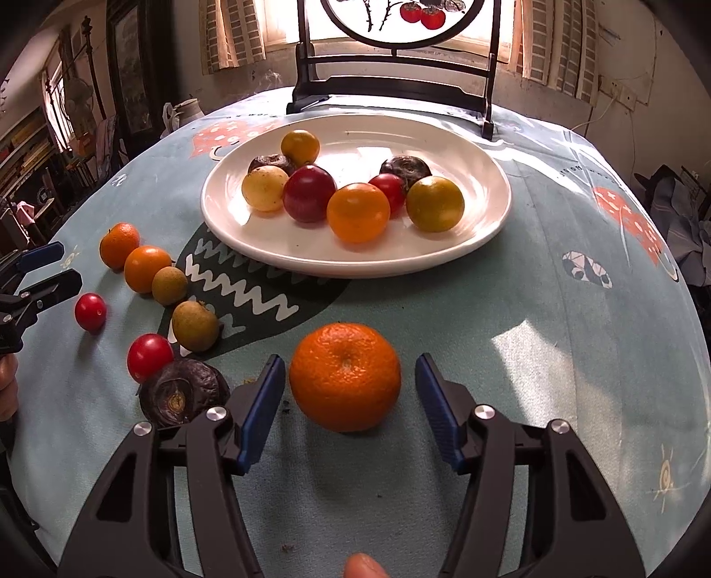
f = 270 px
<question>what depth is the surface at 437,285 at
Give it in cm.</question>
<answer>15.7</answer>
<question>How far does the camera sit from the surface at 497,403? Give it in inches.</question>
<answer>4.3</answer>
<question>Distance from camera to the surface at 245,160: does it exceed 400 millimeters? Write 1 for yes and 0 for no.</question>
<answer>0</answer>
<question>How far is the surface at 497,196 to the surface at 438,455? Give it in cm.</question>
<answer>18.2</answer>
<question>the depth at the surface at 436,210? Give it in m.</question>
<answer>0.159</answer>
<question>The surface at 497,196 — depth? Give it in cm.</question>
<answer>18.1</answer>
